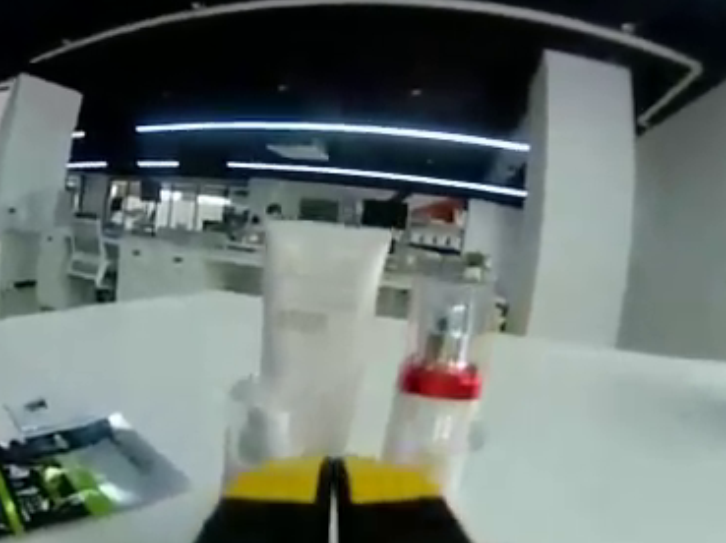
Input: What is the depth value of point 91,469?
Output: It's about 8.8 inches away.
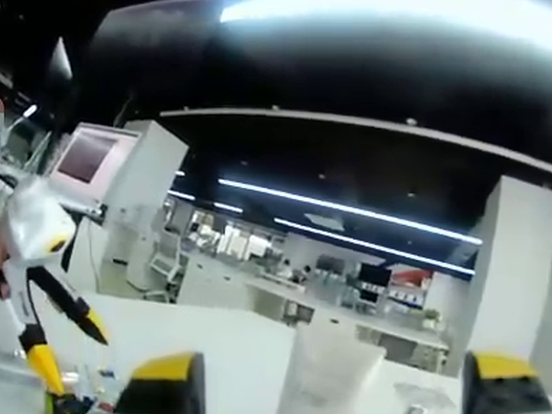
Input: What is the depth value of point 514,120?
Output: It's about 67.5 inches away.
